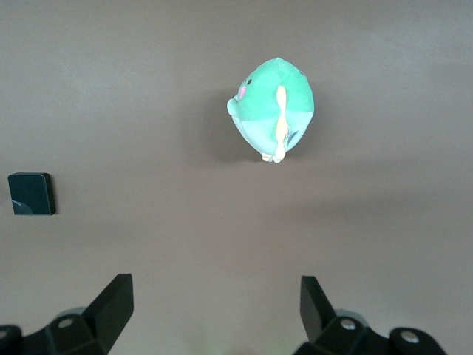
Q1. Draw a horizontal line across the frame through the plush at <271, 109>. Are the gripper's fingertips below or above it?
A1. Below

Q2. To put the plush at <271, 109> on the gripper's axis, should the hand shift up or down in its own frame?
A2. Up

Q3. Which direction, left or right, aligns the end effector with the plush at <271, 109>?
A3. Right

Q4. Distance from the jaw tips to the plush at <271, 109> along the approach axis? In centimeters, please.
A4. Roughly 21cm

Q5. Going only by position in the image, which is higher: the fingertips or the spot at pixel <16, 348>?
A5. The fingertips

